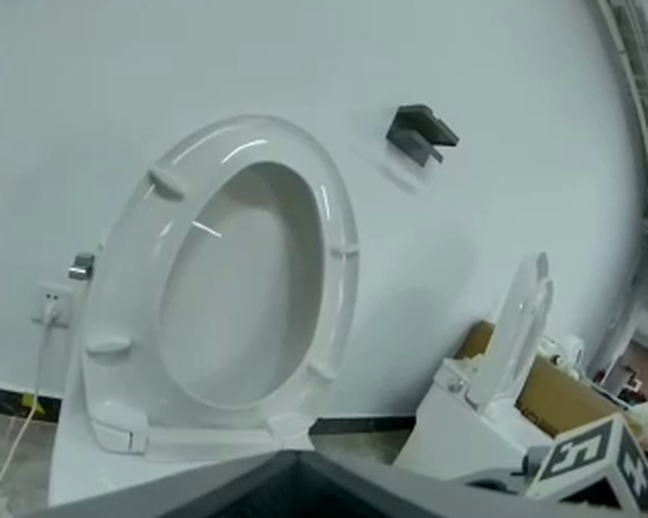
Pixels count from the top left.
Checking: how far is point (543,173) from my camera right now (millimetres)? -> Point (543,173) sits about 1279 mm away.
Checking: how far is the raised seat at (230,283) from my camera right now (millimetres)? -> The raised seat at (230,283) sits about 410 mm away.
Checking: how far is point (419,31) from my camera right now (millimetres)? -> Point (419,31) sits about 778 mm away.
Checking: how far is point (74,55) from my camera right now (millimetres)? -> Point (74,55) sits about 436 mm away.
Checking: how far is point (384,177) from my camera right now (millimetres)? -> Point (384,177) sits about 868 mm away.
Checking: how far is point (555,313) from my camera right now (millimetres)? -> Point (555,313) sits about 1901 mm away.
